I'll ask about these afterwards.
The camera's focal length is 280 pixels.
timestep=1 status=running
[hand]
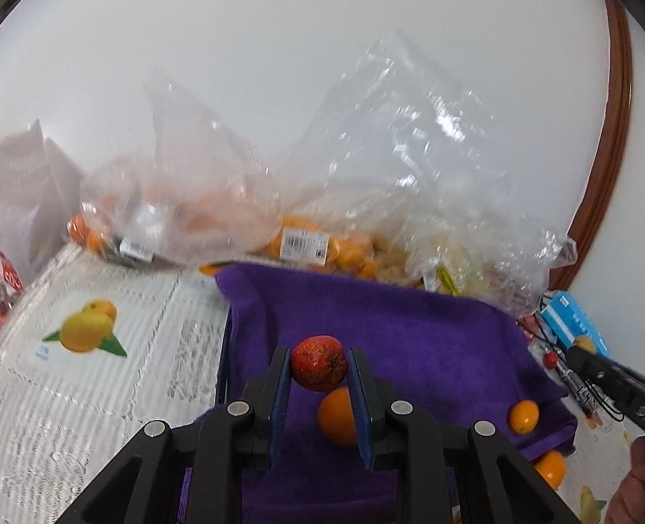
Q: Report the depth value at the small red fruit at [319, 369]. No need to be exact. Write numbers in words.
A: eleven centimetres
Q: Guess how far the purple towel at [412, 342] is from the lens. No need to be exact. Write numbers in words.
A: twenty-seven centimetres
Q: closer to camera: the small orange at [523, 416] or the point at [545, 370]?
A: the small orange at [523, 416]
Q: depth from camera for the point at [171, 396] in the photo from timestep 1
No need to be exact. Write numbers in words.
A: fifteen centimetres
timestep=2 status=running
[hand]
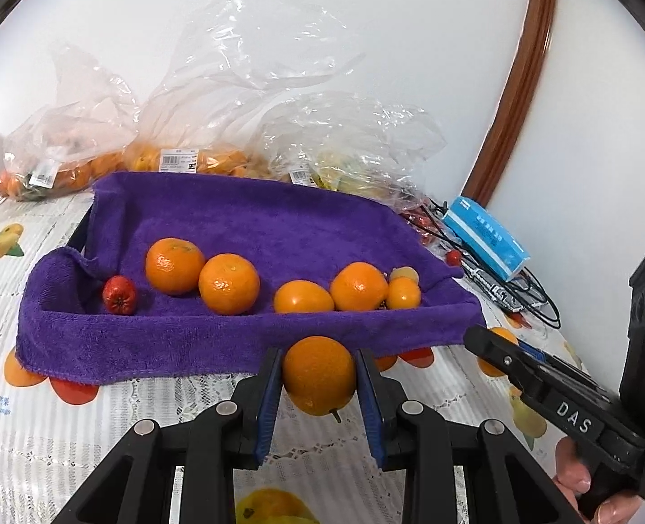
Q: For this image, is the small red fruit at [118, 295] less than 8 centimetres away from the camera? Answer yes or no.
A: no
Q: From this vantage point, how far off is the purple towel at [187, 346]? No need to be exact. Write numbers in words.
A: twelve centimetres
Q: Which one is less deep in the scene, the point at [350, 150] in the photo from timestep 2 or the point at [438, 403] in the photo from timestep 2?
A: the point at [438, 403] in the photo from timestep 2
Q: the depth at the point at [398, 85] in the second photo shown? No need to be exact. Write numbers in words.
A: forty-five centimetres
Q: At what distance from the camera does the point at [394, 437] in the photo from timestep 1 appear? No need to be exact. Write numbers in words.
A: seven centimetres
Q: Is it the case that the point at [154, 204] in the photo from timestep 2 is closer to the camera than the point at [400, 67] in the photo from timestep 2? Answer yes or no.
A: yes
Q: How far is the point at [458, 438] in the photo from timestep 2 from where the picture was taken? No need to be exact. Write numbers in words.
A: six centimetres
